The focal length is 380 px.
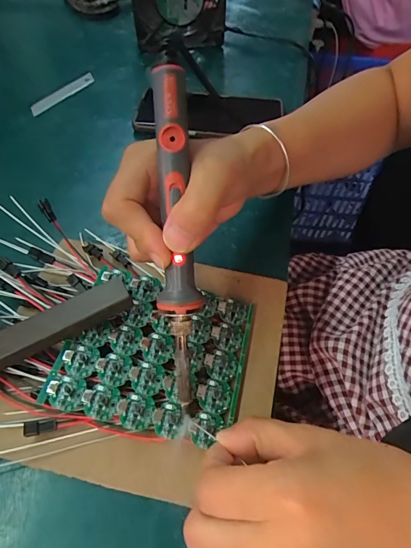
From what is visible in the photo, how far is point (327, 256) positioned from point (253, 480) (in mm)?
378

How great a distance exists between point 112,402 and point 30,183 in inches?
10.22

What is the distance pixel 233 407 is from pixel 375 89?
313 millimetres

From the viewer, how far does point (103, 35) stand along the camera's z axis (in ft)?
1.912

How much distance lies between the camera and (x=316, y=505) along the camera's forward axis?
6.01 inches

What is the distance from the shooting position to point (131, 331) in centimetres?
26.7

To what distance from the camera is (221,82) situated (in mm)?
481

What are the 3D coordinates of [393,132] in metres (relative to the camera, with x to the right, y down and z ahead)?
(0.178, -0.134, 0.360)

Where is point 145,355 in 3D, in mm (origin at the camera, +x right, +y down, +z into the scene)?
(-41, 55, 258)

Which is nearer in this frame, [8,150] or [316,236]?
[8,150]

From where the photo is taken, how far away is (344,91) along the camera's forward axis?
35.7 cm

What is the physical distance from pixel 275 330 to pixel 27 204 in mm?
266

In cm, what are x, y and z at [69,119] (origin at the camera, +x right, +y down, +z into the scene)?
(-15.5, -17.6, 43.4)

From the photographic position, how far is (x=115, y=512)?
219 millimetres

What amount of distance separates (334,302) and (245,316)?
0.587ft

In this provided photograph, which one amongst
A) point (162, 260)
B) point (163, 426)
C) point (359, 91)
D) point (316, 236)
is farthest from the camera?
point (316, 236)

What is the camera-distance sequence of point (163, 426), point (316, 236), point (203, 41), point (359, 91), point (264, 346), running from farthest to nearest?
point (316, 236) → point (203, 41) → point (359, 91) → point (264, 346) → point (163, 426)

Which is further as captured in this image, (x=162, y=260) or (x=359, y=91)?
(x=359, y=91)

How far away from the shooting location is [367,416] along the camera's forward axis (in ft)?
1.126

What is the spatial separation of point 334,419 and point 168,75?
13.41 inches

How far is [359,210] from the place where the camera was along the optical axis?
1.044 m

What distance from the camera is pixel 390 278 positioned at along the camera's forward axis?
1.462 feet

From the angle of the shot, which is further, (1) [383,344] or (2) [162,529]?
(1) [383,344]
